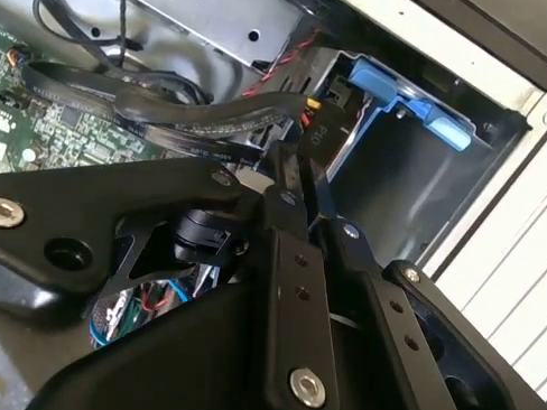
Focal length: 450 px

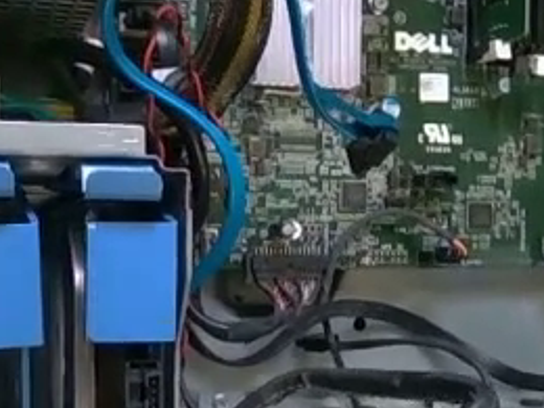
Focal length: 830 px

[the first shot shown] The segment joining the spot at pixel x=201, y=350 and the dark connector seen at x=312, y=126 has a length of 10.6 cm.
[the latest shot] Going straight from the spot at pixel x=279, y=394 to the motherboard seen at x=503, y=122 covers 15.2 cm.
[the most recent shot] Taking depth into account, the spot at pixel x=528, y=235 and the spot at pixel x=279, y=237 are 11.5 cm apart.
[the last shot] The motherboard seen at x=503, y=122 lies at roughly 37.7 cm from the camera.
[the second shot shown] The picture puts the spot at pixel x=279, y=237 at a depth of 33.5 cm.
